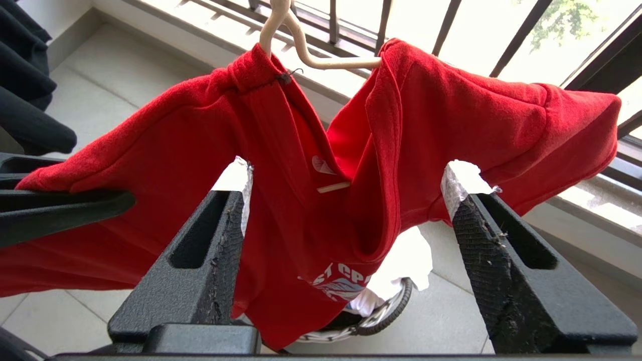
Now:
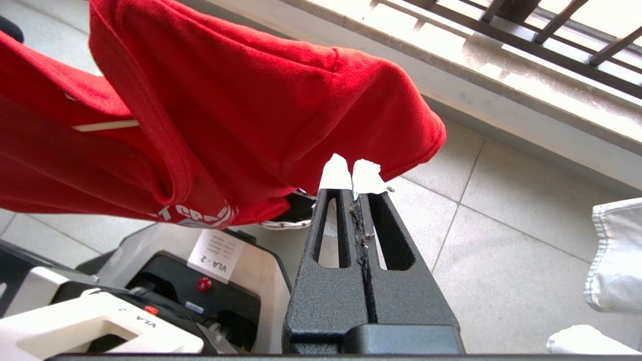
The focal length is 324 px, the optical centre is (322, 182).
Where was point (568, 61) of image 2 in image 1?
[621, 175]
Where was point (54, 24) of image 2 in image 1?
[109, 97]
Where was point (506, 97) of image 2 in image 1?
[552, 203]
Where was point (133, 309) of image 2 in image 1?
out of view
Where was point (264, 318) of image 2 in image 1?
out of view
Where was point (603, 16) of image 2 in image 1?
out of view
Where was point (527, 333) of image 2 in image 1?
out of view
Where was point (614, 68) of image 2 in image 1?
out of view
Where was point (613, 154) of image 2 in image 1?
out of view
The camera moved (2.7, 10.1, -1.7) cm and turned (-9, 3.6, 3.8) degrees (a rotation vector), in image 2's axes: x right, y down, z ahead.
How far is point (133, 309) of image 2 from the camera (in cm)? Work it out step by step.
In image 1: out of view, so can't triangulate
Depth ~ 46.3 cm
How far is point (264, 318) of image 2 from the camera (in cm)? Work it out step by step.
In image 1: out of view, so can't triangulate
Depth ~ 66.5 cm
